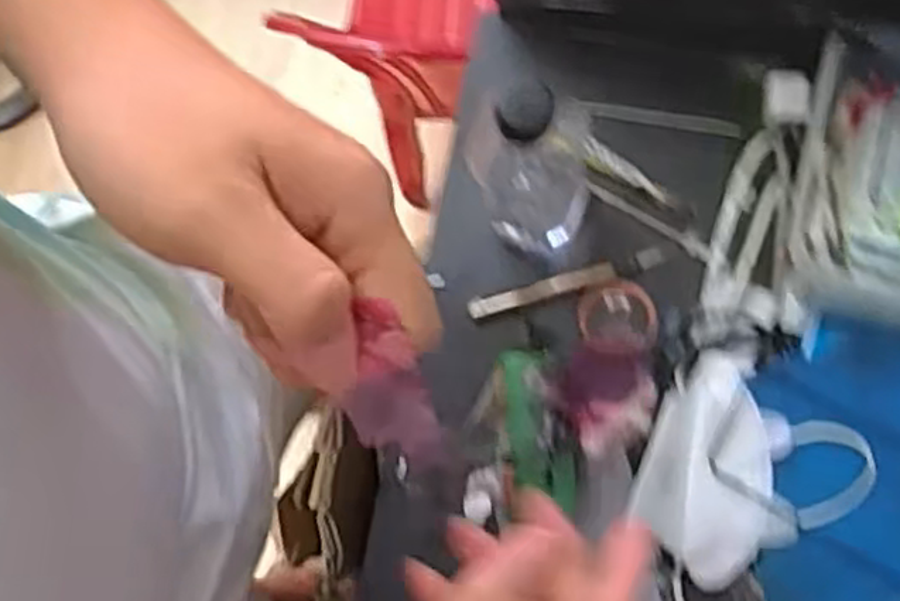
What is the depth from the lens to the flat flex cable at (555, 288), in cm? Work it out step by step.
Opposite edges: (468, 314), (668, 254)
Physical size parallel to the image plane ≈ 13.6 cm
Size in pixels = √((668 - 468)² + (314 - 254)²) = 209 px
Focal length ≈ 940 px
Distance = focal length × physical size / size in pixels = 940 × 13.6 / 209 = 61.2 cm
